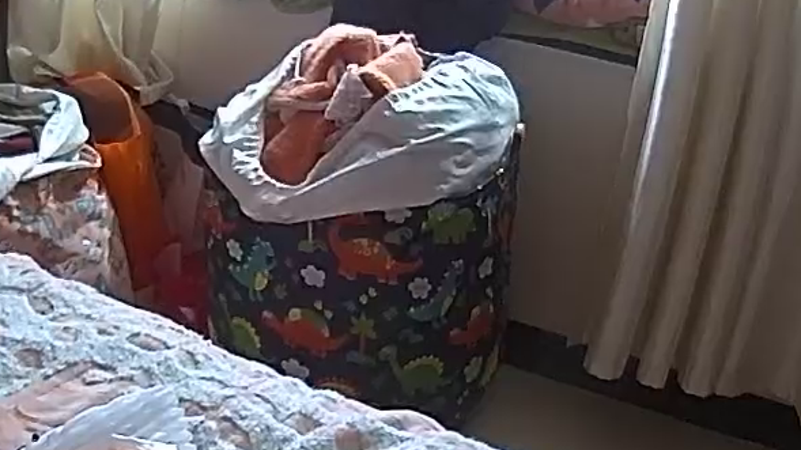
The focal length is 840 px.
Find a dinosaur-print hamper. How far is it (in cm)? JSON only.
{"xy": [386, 303], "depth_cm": 126.0}
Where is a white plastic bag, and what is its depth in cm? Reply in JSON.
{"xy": [431, 137], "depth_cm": 118.5}
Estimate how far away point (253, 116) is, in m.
1.317
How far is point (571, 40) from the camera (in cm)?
143.9
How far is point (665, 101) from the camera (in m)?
1.231
